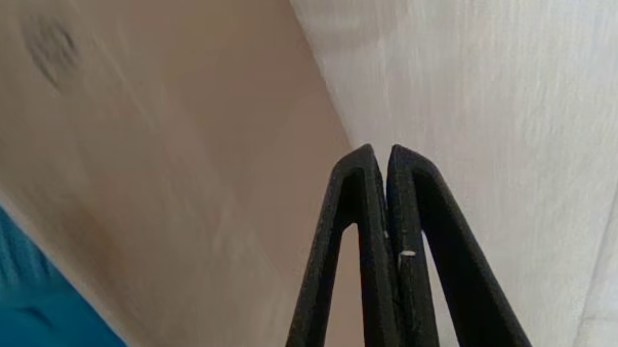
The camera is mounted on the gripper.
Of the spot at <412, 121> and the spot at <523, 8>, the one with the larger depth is the spot at <412, 121>.
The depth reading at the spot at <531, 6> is 19.5 centimetres.
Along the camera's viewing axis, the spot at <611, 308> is 27.1 centimetres out.
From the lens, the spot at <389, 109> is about 22.3 centimetres away.
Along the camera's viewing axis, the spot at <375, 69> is 21.4 centimetres out.
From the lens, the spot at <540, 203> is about 24.1 centimetres away.
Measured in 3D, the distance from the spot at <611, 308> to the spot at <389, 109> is 13.6 centimetres.
